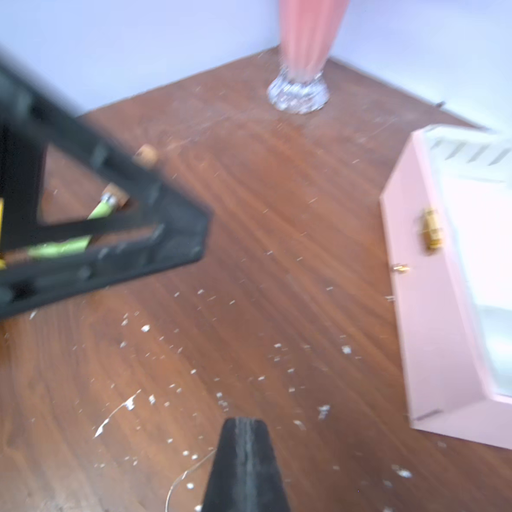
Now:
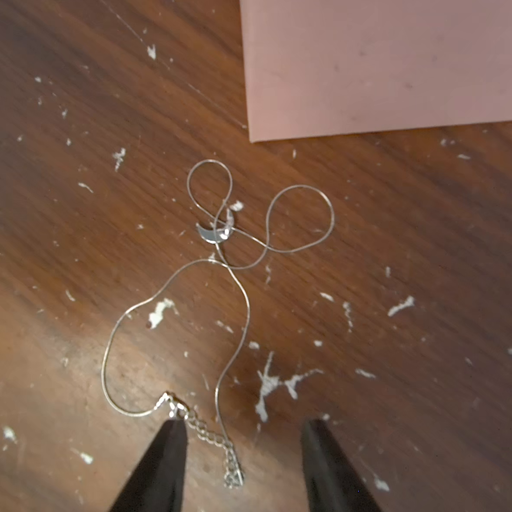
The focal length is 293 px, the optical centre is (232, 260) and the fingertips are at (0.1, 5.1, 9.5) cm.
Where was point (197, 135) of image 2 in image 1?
[374, 410]
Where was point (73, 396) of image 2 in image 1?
out of view
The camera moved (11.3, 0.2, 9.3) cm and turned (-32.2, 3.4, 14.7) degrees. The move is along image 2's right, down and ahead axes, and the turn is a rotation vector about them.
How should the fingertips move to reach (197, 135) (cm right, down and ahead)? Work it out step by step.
Match in image 1: (374, 410)
Lens distortion: small
With the camera's turn undone = (374, 410) rotated by (32.2, -3.4, -14.7) degrees = (353, 200)
Shift in x = 353 − 197 = 156 px
Pixels from centre = 353 − 232 = 121 px
Depth = (focal length × move right − pixels from centre × move ahead) ÷ shift = (293 × 11.3 − 121 × 9.3) ÷ 156 = (3310.9 − 1125.3) ÷ 156 = 2185.6 ÷ 156 = 14.0 cm
Right of the camera ≈ -1.7 cm
Down from the camera ≈ -5.6 cm
Offset = (right, down, depth) − fingertips = (-1.7, -5.6, 14.0) − (0.1, 5.1, 9.5) = (-1.8, -10.7, 4.5) cm
If I closed now, would that point be between the fingertips? no
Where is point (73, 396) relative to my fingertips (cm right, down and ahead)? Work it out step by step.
Match in image 1: out of view, so can't triangulate
Depth by eye ≈ 13.0 cm
Right of the camera ≈ -7.1 cm
Down from the camera ≈ 5.6 cm
Offset = (right, down, depth) − fingertips = (-7.1, 5.6, 13.0) − (0.1, 5.1, 9.5) = (-7.2, 0.5, 3.5) cm
If I closed now, would that point be between the fingertips? no
